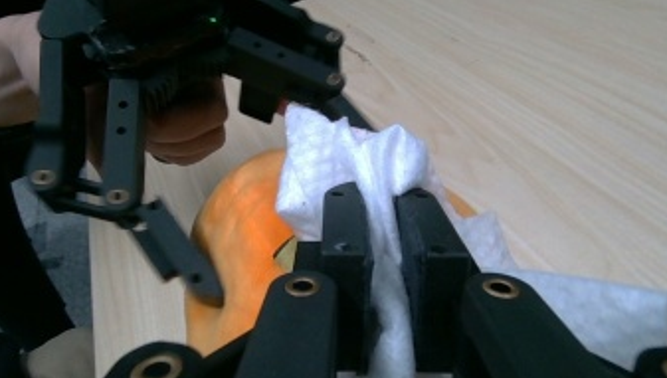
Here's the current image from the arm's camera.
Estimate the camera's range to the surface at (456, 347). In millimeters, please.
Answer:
74mm.
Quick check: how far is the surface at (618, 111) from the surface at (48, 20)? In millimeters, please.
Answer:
324mm.
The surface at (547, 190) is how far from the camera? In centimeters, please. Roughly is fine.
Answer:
25cm.
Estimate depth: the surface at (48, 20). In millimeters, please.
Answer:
151mm.
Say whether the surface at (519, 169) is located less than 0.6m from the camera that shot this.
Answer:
Yep.
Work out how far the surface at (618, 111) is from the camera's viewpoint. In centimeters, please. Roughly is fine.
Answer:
29cm.
